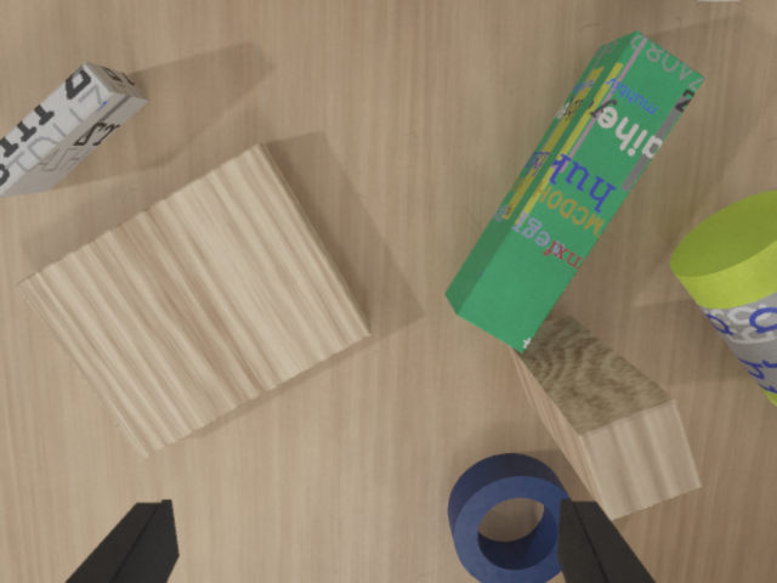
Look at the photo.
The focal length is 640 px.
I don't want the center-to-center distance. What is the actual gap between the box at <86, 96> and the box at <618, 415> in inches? 6.3 inches
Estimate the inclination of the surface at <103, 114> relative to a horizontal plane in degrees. 90°
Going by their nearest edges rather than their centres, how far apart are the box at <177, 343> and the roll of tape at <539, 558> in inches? 2.9 inches
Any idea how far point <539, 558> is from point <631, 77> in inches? 7.3 inches
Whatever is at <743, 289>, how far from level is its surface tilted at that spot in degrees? 38°
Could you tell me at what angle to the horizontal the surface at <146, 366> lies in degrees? 0°
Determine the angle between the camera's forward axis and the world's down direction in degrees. 13°
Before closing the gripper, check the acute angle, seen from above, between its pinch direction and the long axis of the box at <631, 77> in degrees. 58°
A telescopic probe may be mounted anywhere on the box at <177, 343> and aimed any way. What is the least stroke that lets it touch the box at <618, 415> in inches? 2.1 inches
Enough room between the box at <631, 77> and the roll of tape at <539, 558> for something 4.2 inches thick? no
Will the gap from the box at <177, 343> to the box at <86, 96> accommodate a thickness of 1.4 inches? no
